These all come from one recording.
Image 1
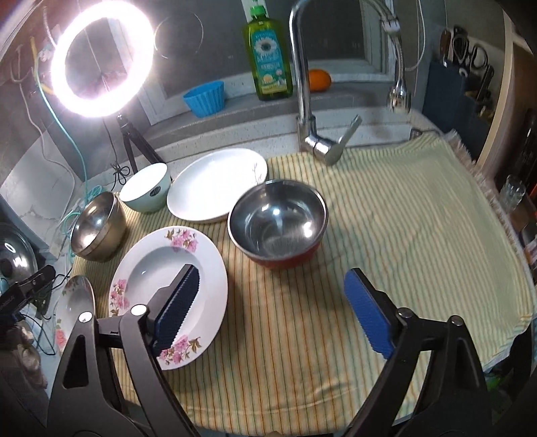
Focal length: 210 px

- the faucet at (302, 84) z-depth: 10.7 inches
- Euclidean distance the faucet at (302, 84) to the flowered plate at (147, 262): 14.1 inches
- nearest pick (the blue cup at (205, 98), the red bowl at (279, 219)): the red bowl
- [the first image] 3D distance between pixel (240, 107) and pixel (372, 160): 12.7 inches
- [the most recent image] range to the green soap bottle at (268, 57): 13.6 inches
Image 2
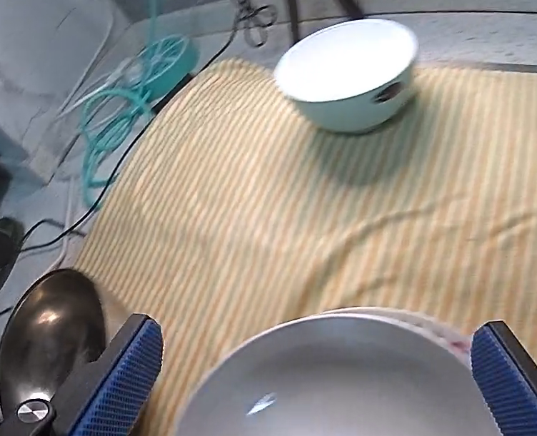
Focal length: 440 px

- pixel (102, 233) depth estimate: 15.6 inches
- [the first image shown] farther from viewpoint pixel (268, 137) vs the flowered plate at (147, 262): pixel (268, 137)
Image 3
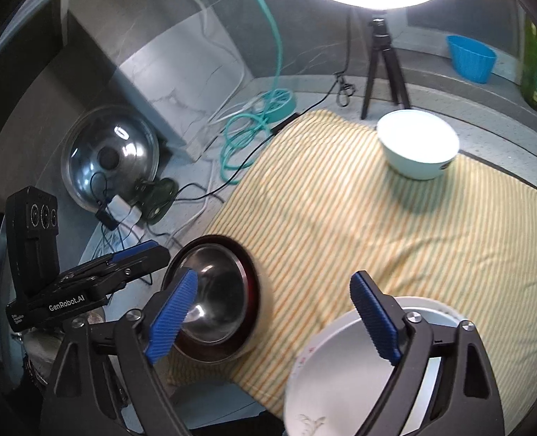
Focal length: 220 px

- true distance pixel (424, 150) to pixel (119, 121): 25.5 inches
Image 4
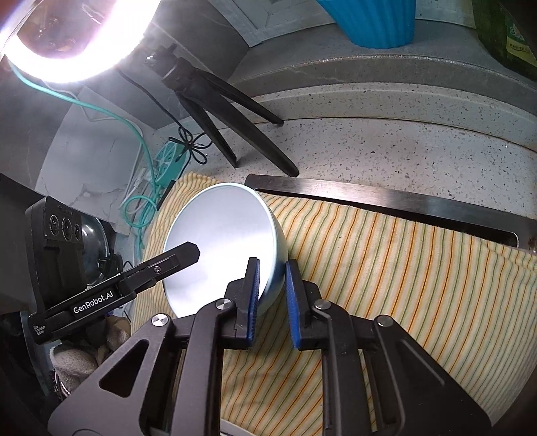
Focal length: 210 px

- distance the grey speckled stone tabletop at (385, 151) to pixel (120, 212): 22.2 inches
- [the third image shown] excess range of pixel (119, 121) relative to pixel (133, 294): 2.4 inches
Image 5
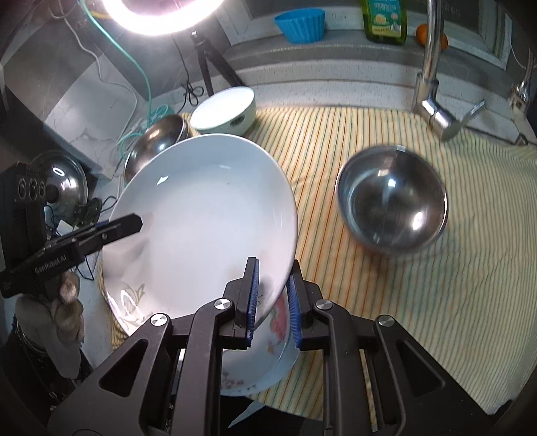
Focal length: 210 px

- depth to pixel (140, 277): 5.6 inches
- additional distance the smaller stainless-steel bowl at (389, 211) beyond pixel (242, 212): 1.2 inches
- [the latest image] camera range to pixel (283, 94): 14.3 inches
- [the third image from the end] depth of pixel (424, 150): 6.7 inches
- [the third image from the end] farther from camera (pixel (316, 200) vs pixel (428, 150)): pixel (316, 200)
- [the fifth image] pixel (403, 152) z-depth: 6.0 inches
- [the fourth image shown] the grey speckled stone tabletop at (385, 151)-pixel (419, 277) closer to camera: pixel (419, 277)
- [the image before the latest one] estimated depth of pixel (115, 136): 15.1 inches
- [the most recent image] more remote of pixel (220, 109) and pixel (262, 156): pixel (220, 109)
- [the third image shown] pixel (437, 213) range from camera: 7.2 inches
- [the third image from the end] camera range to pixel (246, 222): 11.6 inches
